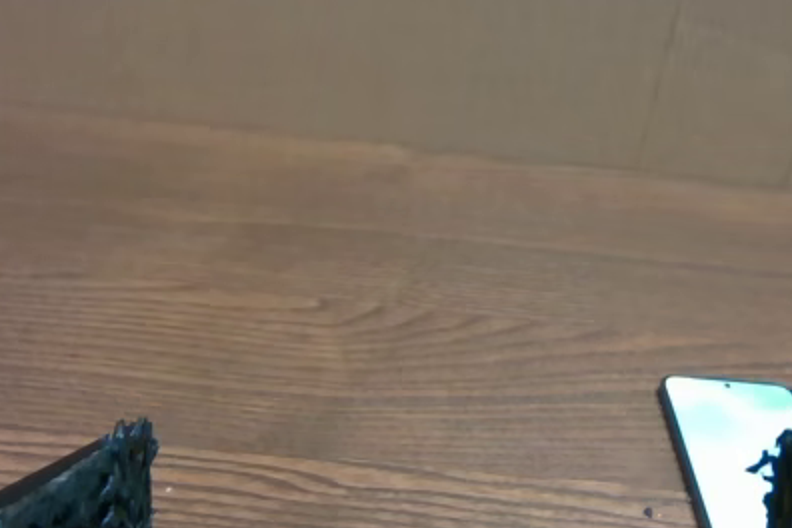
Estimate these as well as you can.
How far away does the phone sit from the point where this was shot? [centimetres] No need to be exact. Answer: Maybe 34 cm.
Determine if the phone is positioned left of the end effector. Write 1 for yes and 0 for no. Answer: 0
